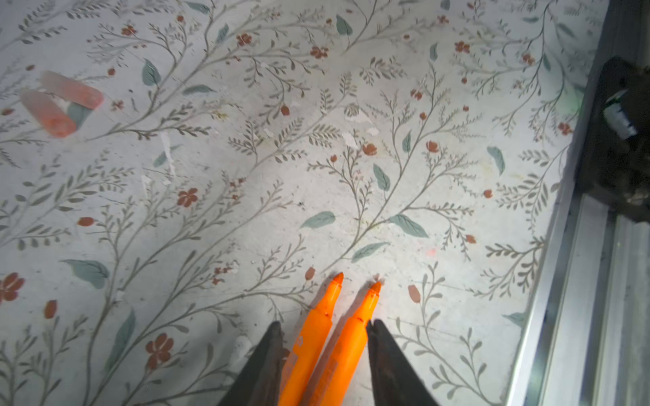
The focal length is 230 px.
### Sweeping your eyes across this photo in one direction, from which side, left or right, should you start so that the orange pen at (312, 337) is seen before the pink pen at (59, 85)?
Right

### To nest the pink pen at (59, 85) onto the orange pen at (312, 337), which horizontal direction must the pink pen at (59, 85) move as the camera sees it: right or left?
Right

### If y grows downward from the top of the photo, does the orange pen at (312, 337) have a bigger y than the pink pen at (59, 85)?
Yes

